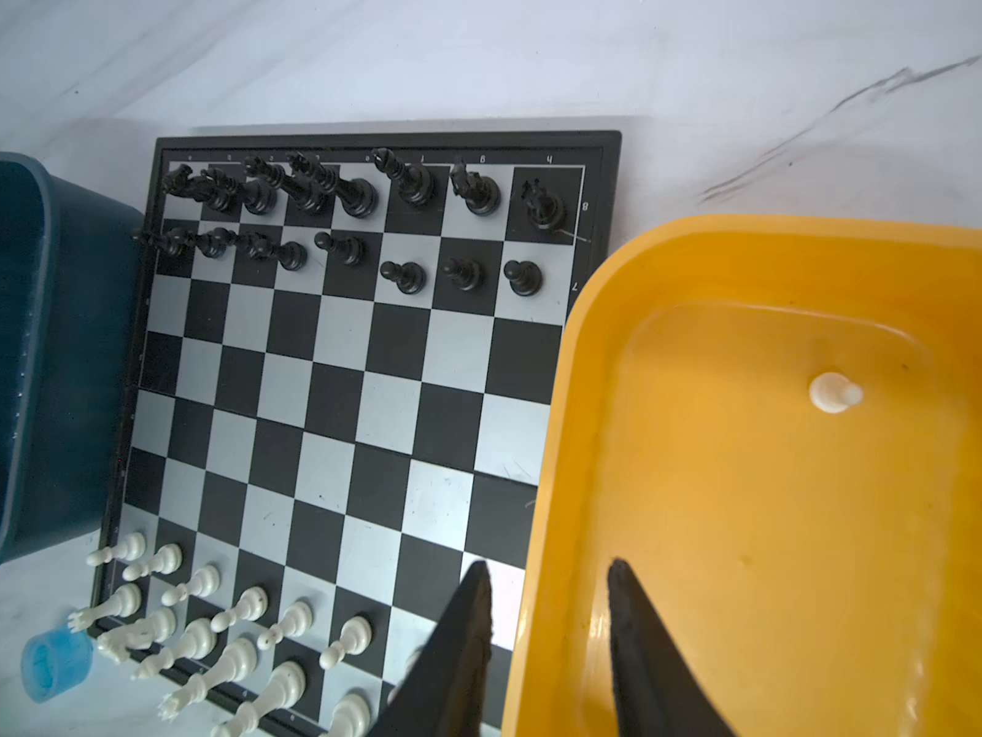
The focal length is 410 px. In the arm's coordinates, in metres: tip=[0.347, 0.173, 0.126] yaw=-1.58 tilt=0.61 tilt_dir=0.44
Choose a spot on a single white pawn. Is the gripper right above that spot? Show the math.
Single white pawn: pixel (835, 391)
Going straight down, the gripper lands at: (605, 480)
Gap right in the image ≈ 0.096 m
Gap up in the image ≈ 0.040 m
Image right, in the arm's axes = (cos(yaw), sin(yaw)) = (cos(-1.58), sin(-1.58)) = (-0.009, -1.000)
Image up, in the arm's axes = (-sin(yaw), cos(yaw)) = (1.000, -0.009)
Move = gap right × image right + gap up × image up = 0.096 × (-0.009, -1.000) + 0.040 × (1.000, -0.009) = (0.039, -0.096) m
Target = tip + move = (0.347, 0.173) + (0.039, -0.096) = (0.386, 0.077) m
Length of the move = √(0.039² + (-0.096)²) = 0.104 m
Lined up (within 0.02 m)? 0.104 ≥ 0.02, so no
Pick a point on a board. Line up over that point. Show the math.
Board: pixel (328, 394)
Going straight down, the gripper lands at: (605, 480)
Gap right in the image ≈ -0.150 m
Gap up in the image ≈ 0.038 m
Image right, in the arm's axes = (cos(yaw), sin(yaw)) = (cos(-1.58), sin(-1.58)) = (-0.009, -1.000)
Image up, in the arm's axes = (-sin(yaw), cos(yaw)) = (1.000, -0.009)
Move = gap right × image right + gap up × image up = -0.150 × (-0.009, -1.000) + 0.038 × (1.000, -0.009) = (0.039, 0.150) m
Target = tip + move = (0.347, 0.173) + (0.039, 0.150) = (0.386, 0.323) m
Length of the move = √(0.039² + 0.150²) = 0.155 m
Lined up to begin with (within 0.02 m)? 0.155 ≥ 0.02, so no
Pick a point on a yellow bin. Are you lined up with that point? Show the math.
Yellow bin: pixel (865, 231)
Going straight down, the gripper lands at: (605, 480)
Gap right in the image ≈ 0.087 m
Gap up in the image ≈ 0.085 m
Image right, in the arm's axes = (cos(yaw), sin(yaw)) = (cos(-1.58), sin(-1.58)) = (-0.009, -1.000)
Image up, in the arm's axes = (-sin(yaw), cos(yaw)) = (1.000, -0.009)
Move = gap right × image right + gap up × image up = 0.087 × (-0.009, -1.000) + 0.085 × (1.000, -0.009) = (0.084, -0.088) m
Target = tip + move = (0.347, 0.173) + (0.084, -0.088) = (0.431, 0.085) m
Length of the move = √(0.084² + (-0.088)²) = 0.122 m
Lined up (within 0.02 m)? 0.122 ≥ 0.02, so no
